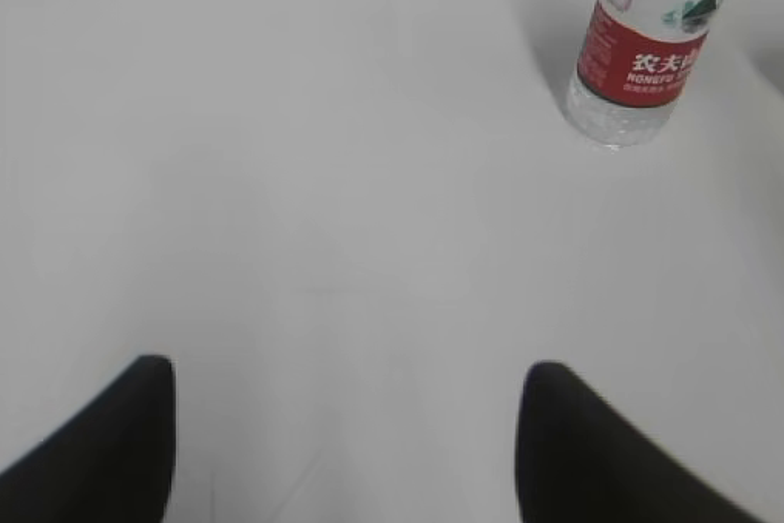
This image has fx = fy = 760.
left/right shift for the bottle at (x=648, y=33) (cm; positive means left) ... -16
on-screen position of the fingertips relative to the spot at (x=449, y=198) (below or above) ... below
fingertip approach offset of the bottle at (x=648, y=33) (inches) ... 12
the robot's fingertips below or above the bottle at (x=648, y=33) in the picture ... below
